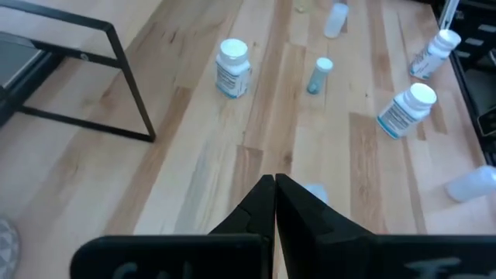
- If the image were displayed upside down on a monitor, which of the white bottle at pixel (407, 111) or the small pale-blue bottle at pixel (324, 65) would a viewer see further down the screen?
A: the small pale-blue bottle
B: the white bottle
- A
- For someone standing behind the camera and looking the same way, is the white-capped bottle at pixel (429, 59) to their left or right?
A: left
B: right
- B
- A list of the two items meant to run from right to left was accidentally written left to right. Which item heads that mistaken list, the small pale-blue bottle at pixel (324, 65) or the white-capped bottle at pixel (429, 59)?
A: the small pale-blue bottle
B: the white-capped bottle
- A
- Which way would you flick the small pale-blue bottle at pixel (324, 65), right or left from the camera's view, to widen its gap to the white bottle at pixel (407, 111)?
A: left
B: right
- A
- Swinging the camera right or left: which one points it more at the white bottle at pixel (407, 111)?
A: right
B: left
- A
